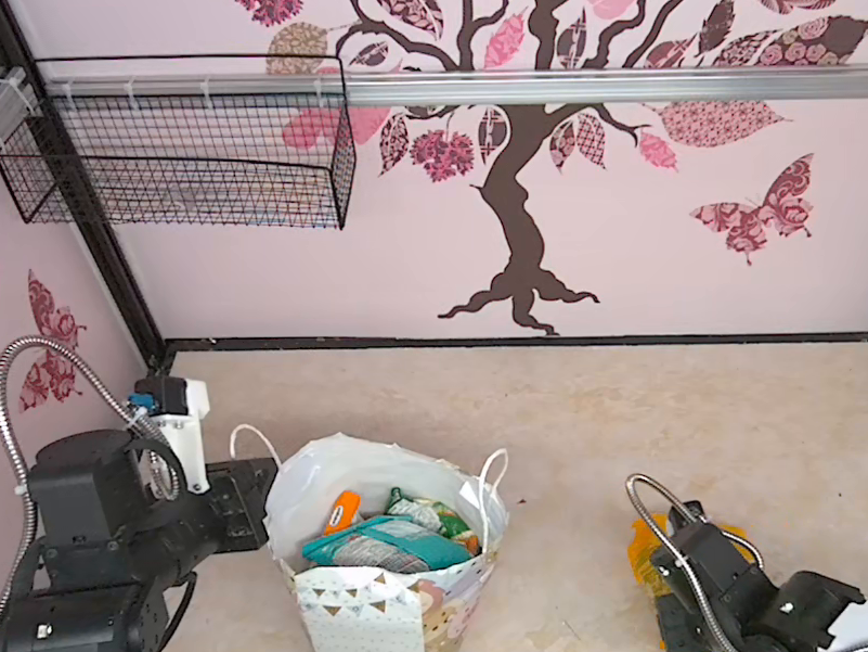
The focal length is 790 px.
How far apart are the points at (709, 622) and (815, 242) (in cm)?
74.8
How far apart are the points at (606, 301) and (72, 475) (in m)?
0.905
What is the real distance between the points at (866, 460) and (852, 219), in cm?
35.2
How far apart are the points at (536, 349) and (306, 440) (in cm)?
53.4
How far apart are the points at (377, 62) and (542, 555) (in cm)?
63.4
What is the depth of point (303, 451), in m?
0.781
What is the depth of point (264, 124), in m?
0.950
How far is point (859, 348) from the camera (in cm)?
124.6
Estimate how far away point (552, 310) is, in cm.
123.7
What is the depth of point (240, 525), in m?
0.606
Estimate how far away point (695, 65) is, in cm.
95.4
